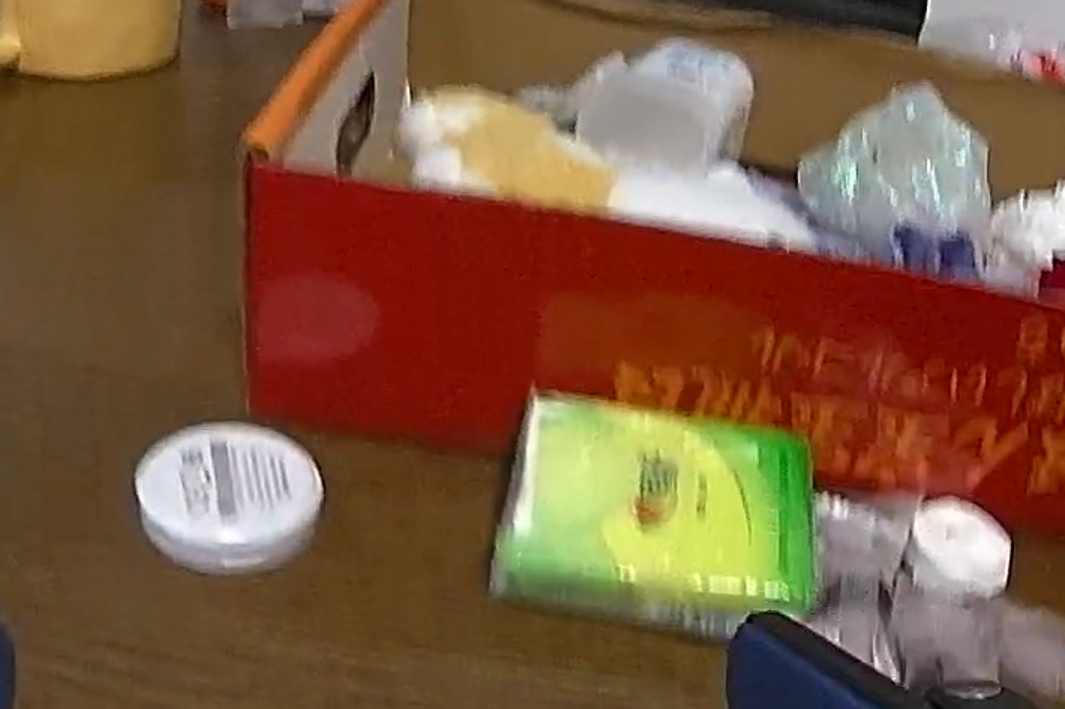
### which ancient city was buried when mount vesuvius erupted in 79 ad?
pompeii

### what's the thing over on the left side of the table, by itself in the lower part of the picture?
a flat round white container with a barcode label

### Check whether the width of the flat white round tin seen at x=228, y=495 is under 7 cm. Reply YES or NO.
YES.

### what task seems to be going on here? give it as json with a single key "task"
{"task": "picking up or sorting small items around an open box"}

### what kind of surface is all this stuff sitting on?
a brown wood-look tabletop

